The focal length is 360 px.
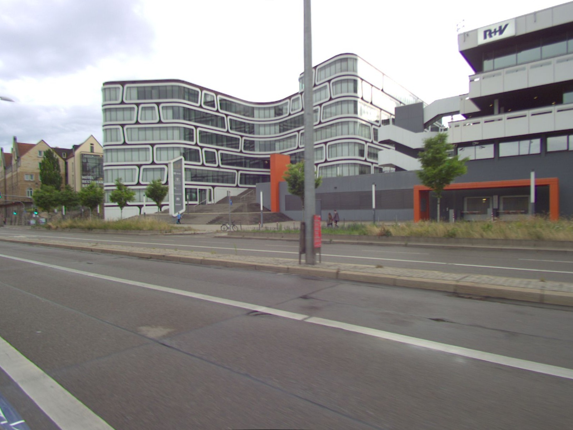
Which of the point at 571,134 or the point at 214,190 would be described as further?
the point at 214,190

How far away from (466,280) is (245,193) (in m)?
66.9

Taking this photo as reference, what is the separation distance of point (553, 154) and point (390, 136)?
16307 mm

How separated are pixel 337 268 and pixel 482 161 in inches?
1327

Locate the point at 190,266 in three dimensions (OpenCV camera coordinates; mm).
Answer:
(-2873, 1507, 10589)

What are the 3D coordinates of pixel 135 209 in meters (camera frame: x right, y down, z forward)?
(-26.83, -0.88, 62.44)

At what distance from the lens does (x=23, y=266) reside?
1116 centimetres

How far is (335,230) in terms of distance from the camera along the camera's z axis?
23330mm

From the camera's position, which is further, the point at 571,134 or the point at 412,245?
the point at 571,134

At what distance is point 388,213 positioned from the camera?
41979 mm

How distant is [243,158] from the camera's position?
7556cm

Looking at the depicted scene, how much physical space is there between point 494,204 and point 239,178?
48977 millimetres

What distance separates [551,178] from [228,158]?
6099 centimetres

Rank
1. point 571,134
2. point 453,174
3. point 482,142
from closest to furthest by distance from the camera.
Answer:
point 453,174, point 571,134, point 482,142

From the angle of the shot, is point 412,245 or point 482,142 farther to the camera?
point 482,142

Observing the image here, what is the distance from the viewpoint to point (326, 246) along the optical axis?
1851cm

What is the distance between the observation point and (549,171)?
108ft

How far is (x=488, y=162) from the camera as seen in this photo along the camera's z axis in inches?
1404

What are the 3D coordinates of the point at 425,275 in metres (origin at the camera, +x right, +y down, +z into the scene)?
(2.82, 1.20, 7.40)

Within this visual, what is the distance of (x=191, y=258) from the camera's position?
11.6 meters

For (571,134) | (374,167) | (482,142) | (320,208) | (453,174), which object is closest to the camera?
(453,174)

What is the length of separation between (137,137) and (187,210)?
17100 mm

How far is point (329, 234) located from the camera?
22.3 m
